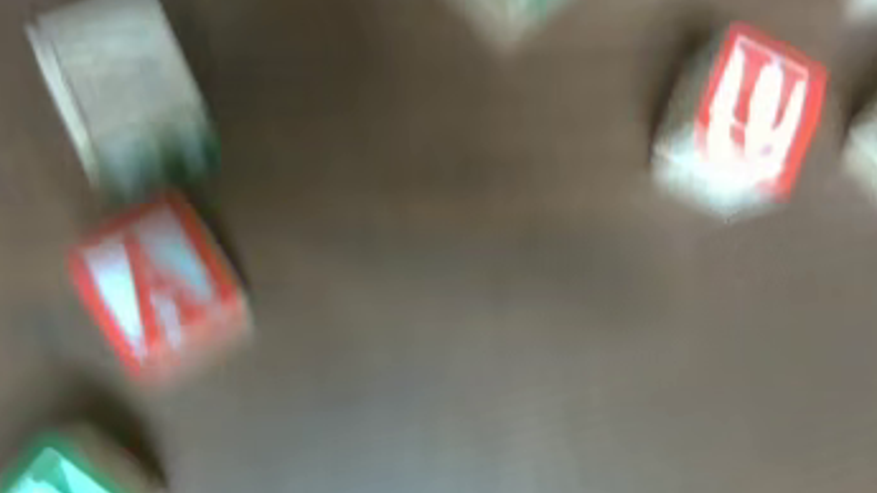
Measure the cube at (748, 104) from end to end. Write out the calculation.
Actual span: about 4.8 cm
Opposite edges: (701, 206), (776, 45)
Span in the image = sqrt((776 - 701)^2 + (206 - 45)^2) = 178 px
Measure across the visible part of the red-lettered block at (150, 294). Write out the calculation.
Actual span: about 3.1 cm
Opposite edges: (100, 325), (223, 252)
Span in the image = sqrt((223 - 100)^2 + (325 - 252)^2) = 143 px
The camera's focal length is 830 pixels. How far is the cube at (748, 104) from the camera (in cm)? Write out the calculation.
Depth = focal length * actual span / span in the image = 830 * 4.8 / 178 = 22.4 cm
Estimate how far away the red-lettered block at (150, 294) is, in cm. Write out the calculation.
Depth = focal length * actual span / span in the image = 830 * 3.1 / 143 = 18.0 cm
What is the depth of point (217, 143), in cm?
21.5
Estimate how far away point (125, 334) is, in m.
0.183
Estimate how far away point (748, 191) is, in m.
0.230
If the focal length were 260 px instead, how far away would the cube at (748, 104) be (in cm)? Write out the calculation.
Depth = focal length * actual span / span in the image = 260 * 4.8 / 178 = 7.0 cm
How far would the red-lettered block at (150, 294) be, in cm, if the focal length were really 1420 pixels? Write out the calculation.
Depth = focal length * actual span / span in the image = 1420 * 3.1 / 143 = 30.8 cm
